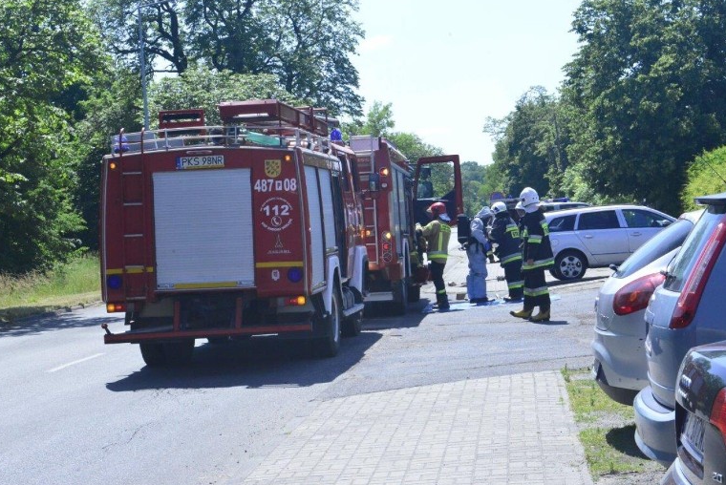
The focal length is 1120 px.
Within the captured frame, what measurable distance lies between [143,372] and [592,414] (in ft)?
22.2

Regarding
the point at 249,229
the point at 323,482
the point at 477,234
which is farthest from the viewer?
the point at 477,234

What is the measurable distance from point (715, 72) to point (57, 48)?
29.2m

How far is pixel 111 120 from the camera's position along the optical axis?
53466 millimetres

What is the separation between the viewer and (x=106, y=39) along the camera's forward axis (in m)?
55.1

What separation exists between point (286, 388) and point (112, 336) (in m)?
2.64

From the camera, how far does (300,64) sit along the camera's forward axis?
56.3 meters

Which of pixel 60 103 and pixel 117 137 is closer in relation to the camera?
pixel 117 137

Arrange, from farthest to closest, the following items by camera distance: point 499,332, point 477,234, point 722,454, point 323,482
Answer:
point 477,234
point 499,332
point 323,482
point 722,454

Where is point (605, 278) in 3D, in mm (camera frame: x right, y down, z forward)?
(5569, 824, 25832)

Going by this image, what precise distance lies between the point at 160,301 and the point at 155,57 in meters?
45.6

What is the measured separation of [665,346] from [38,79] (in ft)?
80.4

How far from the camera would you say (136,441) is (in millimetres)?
9357

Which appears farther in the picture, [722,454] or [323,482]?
[323,482]

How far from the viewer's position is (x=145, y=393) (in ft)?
39.6

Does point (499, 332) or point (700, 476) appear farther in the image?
point (499, 332)

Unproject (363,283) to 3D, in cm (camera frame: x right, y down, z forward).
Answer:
(1, 63, 1744)

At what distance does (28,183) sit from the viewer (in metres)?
32.6

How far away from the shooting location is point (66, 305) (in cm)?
2852

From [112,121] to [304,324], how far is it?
42.4 metres

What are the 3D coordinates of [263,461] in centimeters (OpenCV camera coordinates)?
(-72, 158, 807)

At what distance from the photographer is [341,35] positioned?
194 ft

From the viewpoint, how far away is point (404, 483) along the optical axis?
278 inches
